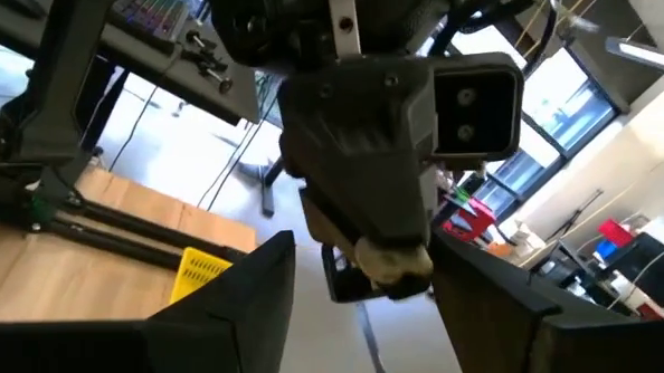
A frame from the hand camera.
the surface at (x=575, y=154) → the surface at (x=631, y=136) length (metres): 0.59
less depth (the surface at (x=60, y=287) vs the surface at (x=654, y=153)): surface at (x=60, y=287)
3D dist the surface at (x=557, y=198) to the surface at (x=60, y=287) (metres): 5.06
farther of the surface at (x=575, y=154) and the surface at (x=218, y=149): surface at (x=575, y=154)
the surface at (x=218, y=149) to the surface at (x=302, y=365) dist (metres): 1.76
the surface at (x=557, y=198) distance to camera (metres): 4.44
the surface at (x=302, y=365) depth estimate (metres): 1.72
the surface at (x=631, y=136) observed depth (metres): 3.99
